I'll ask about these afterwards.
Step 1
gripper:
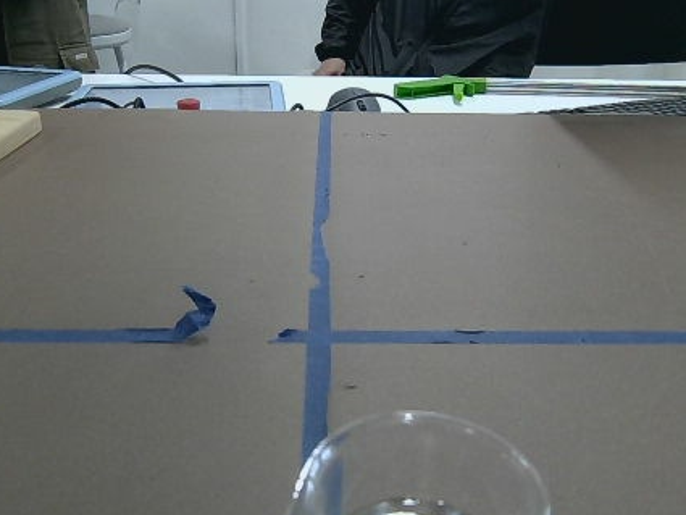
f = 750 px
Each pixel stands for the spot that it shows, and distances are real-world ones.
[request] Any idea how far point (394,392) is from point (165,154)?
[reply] That's roughly 335 mm.
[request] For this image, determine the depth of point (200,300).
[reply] Maybe 327 mm.
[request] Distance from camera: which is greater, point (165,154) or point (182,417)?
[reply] Point (165,154) lies farther out.
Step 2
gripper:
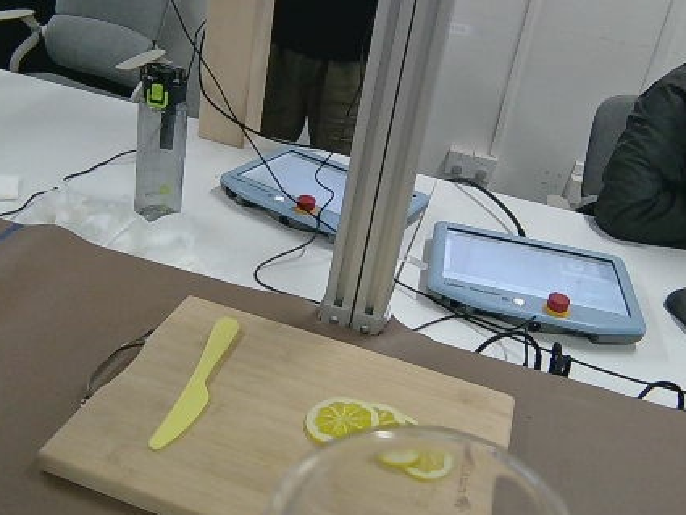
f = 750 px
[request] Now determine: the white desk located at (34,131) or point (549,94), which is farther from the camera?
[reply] Point (549,94).
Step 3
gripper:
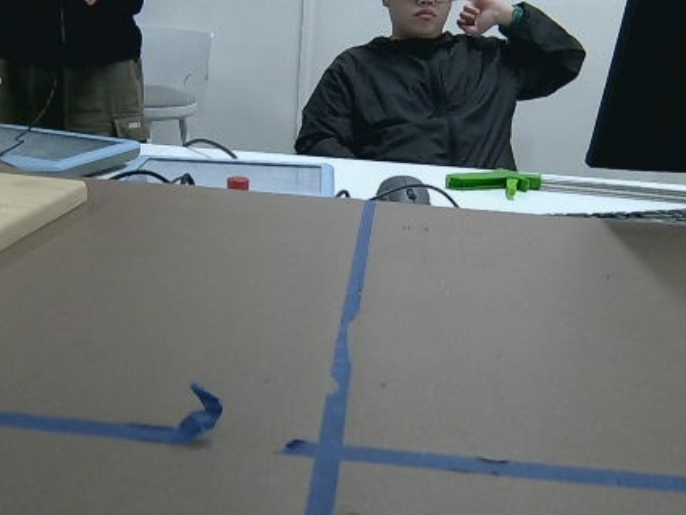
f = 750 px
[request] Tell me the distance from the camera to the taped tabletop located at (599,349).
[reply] I'd say 412 mm.
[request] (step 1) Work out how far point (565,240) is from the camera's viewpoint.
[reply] Depth: 427 mm.
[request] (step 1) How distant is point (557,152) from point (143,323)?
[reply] Estimated: 375 mm.
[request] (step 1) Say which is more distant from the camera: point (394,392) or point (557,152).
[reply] That would be point (557,152).
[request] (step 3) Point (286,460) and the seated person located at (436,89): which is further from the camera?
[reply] The farther one is the seated person located at (436,89).
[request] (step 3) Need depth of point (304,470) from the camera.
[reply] I'd estimate 290 mm.
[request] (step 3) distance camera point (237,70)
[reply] Roughly 2530 mm.
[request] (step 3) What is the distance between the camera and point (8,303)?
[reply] 412 mm or so.
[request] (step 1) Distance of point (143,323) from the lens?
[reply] 333 mm from the camera.
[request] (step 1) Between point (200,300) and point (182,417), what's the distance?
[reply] Roughly 66 mm.
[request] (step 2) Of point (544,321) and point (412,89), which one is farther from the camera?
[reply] Point (544,321), I'd say.
